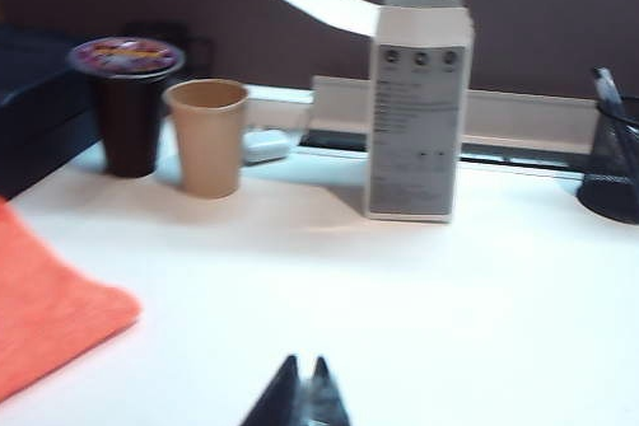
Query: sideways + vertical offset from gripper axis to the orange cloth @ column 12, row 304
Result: Left by 220mm, down by 194mm.
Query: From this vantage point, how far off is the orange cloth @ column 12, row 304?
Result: 377mm.
